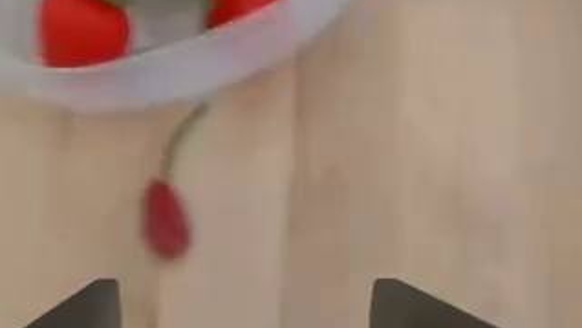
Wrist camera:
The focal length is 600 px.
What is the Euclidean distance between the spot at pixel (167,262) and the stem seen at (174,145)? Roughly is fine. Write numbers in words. Forty-nine millimetres.
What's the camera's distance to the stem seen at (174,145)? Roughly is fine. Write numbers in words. Two hundred thirty-nine millimetres.
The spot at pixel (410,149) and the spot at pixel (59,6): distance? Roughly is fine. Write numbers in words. One hundred fifty-two millimetres.
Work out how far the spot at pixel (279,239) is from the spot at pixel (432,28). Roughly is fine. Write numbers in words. One hundred sixteen millimetres.
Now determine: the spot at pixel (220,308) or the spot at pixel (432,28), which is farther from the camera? The spot at pixel (432,28).
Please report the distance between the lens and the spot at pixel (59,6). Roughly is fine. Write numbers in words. Two hundred thirty millimetres.
